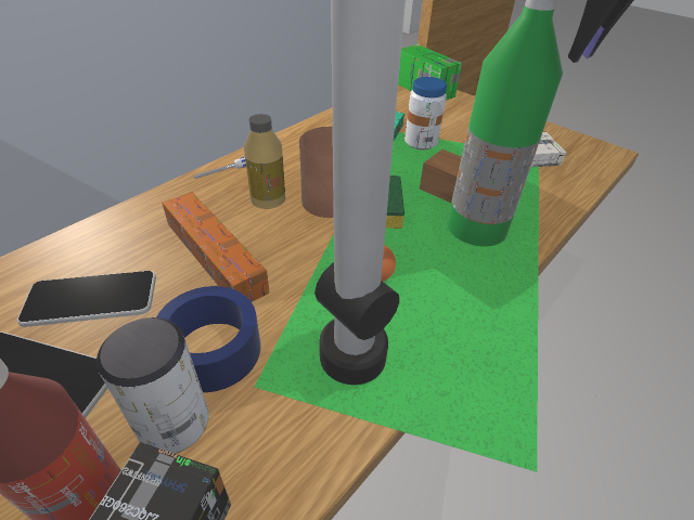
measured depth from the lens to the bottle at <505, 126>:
536 mm.
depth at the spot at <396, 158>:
824 mm.
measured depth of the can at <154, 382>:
352 mm.
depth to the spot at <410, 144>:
846 mm.
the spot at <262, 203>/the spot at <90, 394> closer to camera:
The spot at <90, 394>.
